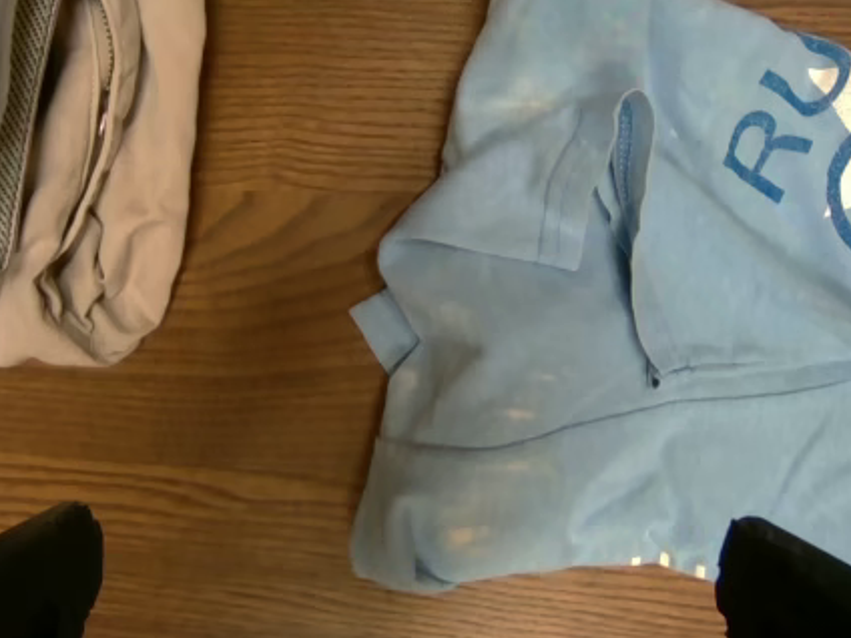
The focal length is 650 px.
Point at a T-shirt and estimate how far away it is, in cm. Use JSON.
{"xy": [703, 330], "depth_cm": 25.1}
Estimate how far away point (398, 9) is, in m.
0.270
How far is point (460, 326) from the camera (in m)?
0.273
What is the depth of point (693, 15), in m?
0.245
